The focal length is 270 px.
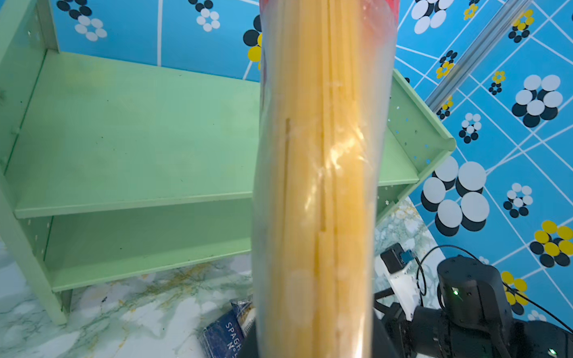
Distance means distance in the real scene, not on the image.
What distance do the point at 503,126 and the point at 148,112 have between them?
79.5 centimetres

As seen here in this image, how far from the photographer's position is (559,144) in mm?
550

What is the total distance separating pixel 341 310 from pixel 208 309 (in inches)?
19.13

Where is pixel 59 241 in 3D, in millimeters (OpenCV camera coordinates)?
(-264, 65, 363)

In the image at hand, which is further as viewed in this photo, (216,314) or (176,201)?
(216,314)

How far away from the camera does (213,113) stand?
13.95 inches

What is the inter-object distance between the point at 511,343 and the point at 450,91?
2.106 feet

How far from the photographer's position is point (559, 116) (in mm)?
543

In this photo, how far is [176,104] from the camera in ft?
1.119

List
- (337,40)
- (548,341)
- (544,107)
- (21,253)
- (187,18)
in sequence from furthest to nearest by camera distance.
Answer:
1. (544,107)
2. (187,18)
3. (548,341)
4. (21,253)
5. (337,40)

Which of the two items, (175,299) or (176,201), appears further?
(175,299)

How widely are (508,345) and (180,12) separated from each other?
2.042 feet

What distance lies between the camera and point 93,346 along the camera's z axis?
16.75 inches

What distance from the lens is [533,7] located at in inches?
21.83

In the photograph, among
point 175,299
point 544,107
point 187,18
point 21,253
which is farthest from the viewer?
point 544,107

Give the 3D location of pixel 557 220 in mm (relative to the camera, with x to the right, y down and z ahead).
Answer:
(619, 91, 571)

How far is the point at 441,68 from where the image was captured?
2.292 feet

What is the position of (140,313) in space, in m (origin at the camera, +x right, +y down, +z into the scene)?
(-0.217, 0.185, 0.463)

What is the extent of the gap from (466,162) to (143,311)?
0.822 m

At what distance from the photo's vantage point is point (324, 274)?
6.2 cm

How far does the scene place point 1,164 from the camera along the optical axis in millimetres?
232

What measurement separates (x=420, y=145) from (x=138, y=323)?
51.3 centimetres

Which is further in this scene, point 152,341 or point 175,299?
point 175,299
